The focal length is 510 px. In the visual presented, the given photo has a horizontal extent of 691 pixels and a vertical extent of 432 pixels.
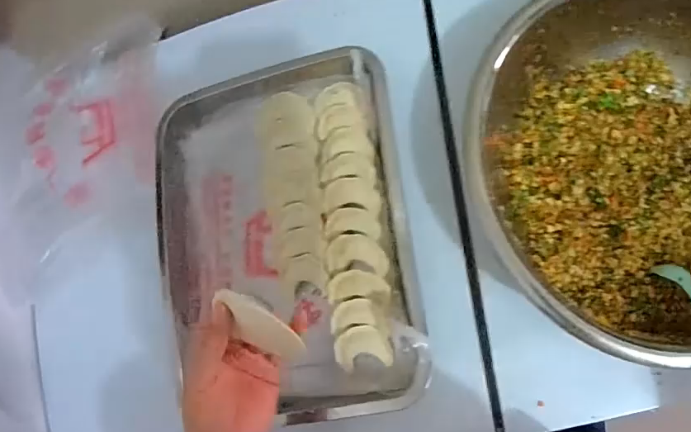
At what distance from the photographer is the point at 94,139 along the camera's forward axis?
1.914 feet

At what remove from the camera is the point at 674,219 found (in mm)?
392

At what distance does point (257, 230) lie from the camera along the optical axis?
0.530m

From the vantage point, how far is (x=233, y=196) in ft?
1.788

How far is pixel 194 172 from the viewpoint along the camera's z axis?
1.822 ft

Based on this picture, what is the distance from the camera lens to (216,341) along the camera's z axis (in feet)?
1.039

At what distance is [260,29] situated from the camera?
1.929 feet

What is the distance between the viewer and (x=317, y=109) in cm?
52.6

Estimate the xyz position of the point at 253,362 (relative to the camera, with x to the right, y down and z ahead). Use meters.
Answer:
(-0.070, 0.103, 0.353)

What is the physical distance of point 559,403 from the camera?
16.45 inches
